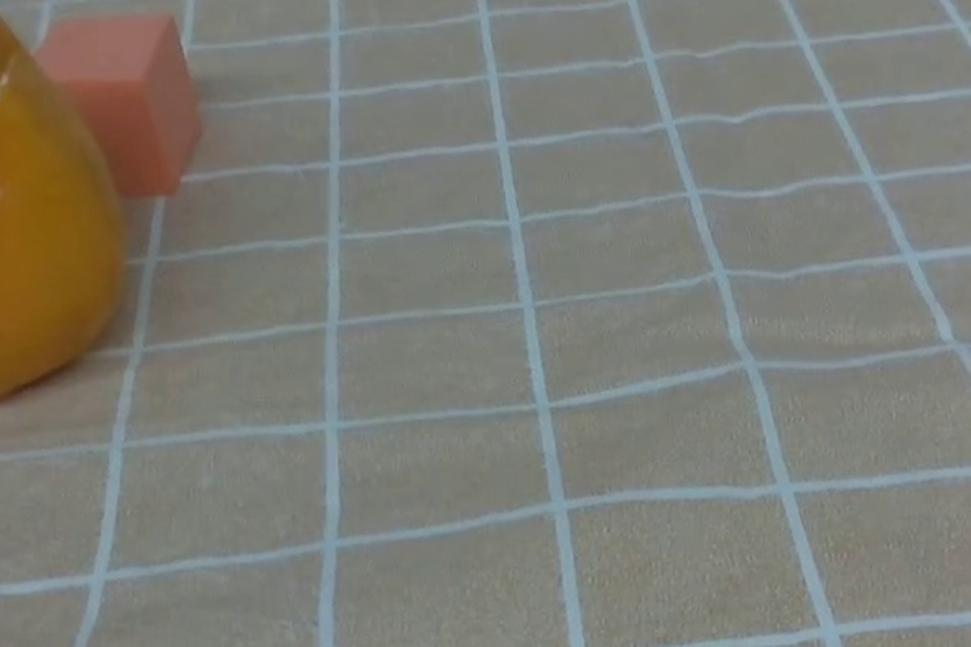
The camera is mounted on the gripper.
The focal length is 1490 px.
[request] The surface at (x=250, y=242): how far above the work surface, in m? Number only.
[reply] 0.00
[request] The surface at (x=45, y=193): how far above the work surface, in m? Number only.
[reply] 0.05
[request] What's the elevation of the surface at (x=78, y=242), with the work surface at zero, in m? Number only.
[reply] 0.03
